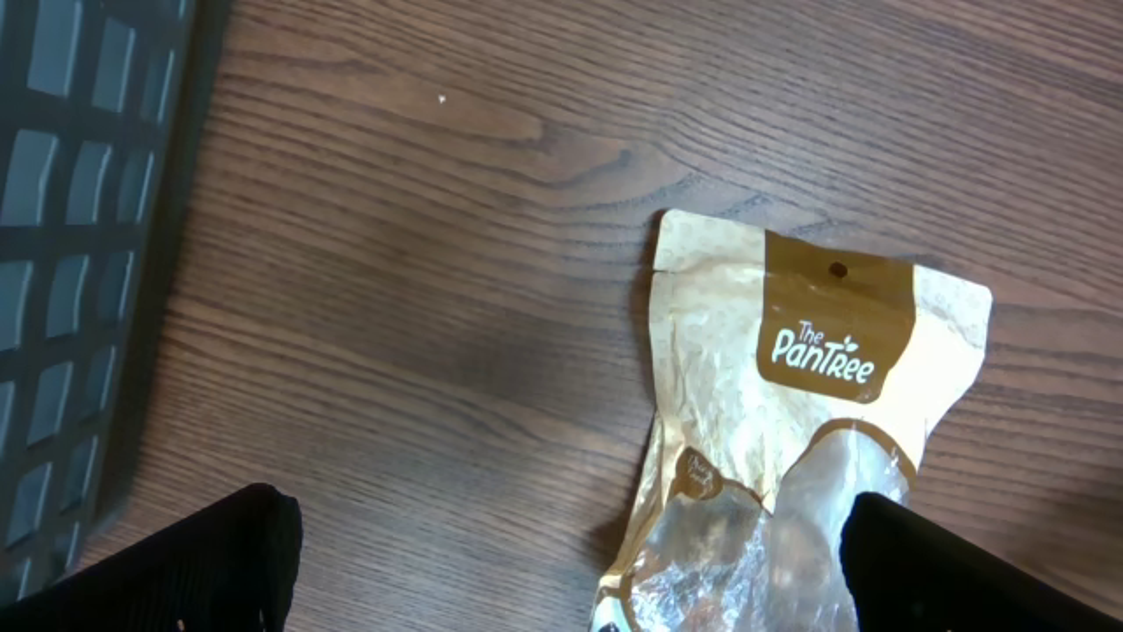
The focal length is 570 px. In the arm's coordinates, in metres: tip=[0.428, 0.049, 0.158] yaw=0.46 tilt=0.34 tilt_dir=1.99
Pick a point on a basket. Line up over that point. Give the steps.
Basket: at (72, 209)
Where the gripper would land: (557, 350)
Offset right in the picture ≈ -0.147 m
Offset up in the picture ≈ 0.056 m
Picture right, in the arm's axes = (cos(yaw), sin(yaw)) = (cos(0.46), sin(0.46)) = (0.896, 0.444)
Picture up, in the arm's axes = (-sin(yaw), cos(yaw)) = (-0.444, 0.896)
Move = offset right * picture right + offset up * picture up = -0.147 * (0.896, 0.444) + 0.056 * (-0.444, 0.896) = (-0.157, -0.015) m
New position = tip + move = (0.428, 0.049) + (-0.157, -0.015) = (0.271, 0.034) m
Distance to move = sqrt((-0.157)^2 + (-0.015)^2) = 0.158 m
Lined up before the move (within 0.02 m)? 0.158 >= 0.02, so no
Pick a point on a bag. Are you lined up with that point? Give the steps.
Bag: at (808, 404)
Where the gripper would land: (557, 350)
Offset right in the picture ≈ 0.102 m
Offset up in the picture ≈ -0.016 m
Picture right, in the arm's axes = (cos(yaw), sin(yaw)) = (cos(0.46), sin(0.46)) = (0.896, 0.444)
Picture up, in the arm's axes = (-sin(yaw), cos(yaw)) = (-0.444, 0.896)
Move = offset right * picture right + offset up * picture up = 0.102 * (0.896, 0.444) + (-0.016) * (-0.444, 0.896) = (0.098, 0.031) m
New position = tip + move = (0.428, 0.049) + (0.098, 0.031) = (0.526, 0.080) m
Distance to move = sqrt(0.098^2 + 0.031^2) = 0.103 m
Lined up (within 0.02 m)? 0.103 >= 0.02, so no
